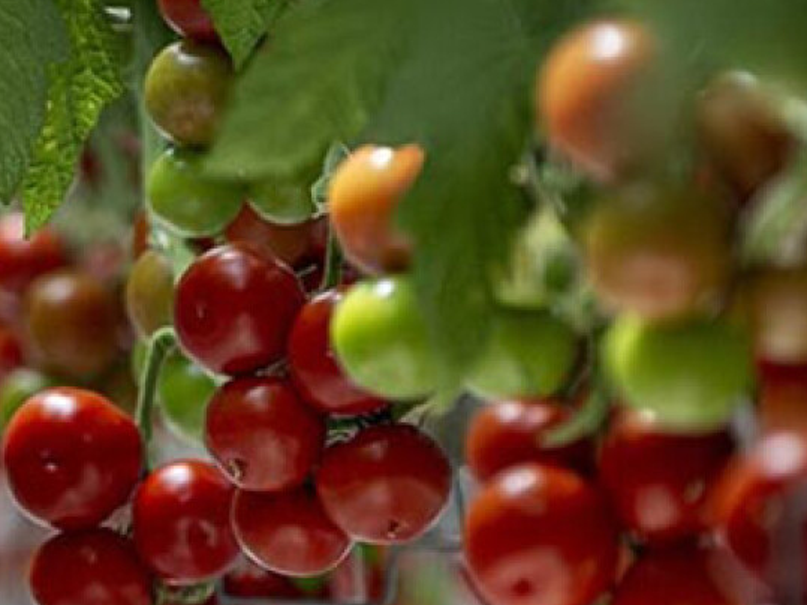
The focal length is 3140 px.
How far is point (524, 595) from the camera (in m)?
0.68
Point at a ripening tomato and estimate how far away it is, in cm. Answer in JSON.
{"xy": [595, 95], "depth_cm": 53.9}
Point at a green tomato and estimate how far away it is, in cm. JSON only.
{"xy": [678, 369], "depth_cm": 58.5}
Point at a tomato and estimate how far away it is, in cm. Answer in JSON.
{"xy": [786, 523], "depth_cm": 64.7}
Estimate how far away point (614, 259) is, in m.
0.56
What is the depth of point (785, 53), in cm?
51.2
